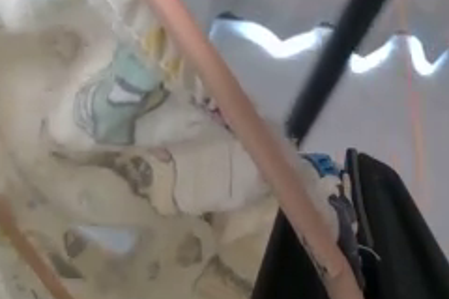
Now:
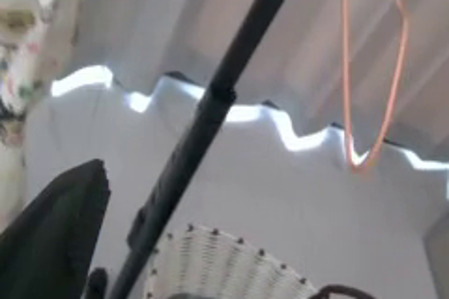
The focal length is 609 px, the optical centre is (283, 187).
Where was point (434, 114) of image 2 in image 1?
out of view
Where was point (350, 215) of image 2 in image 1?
[430, 133]
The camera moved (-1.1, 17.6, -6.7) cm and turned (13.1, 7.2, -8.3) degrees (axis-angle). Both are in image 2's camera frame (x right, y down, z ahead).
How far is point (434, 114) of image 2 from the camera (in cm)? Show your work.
Same point in image 1: out of view, so can't triangulate
Estimated depth ~ 163.0 cm
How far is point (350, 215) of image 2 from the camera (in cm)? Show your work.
Same point in image 1: (430, 133)
Lens distortion: small
With the camera's turn undone = (430, 133) rotated by (-13.1, -7.2, 8.3) degrees = (348, 288)
Shift in y = 288 - 215 = 73 px
Pixels from centre = 288 - 187 = 101 px
Depth = (focal length * move down - pixels from centre * move ahead) / shift = (609 * 17.6 - 101 * (-6.7)) / 73 = (10718.4 - (-676.7)) / 73 = 11395.1 / 73 = 156.1 cm
